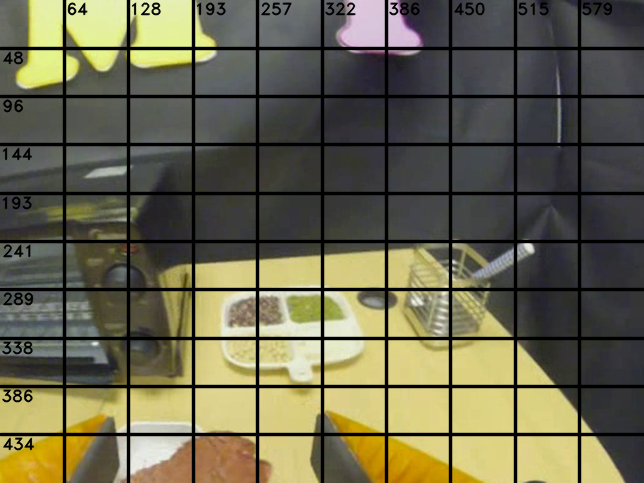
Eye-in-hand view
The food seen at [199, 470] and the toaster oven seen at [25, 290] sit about 398 millimetres from each other.
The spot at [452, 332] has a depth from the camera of 422 millimetres.
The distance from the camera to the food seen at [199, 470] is 203 millimetres.
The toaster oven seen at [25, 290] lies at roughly 425 millimetres from the camera.
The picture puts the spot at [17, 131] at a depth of 529 millimetres.
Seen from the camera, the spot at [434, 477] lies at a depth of 94 millimetres.
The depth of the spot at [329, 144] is 681 millimetres.
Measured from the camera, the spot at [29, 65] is 500 millimetres away.
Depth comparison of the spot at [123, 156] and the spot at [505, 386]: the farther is the spot at [123, 156].
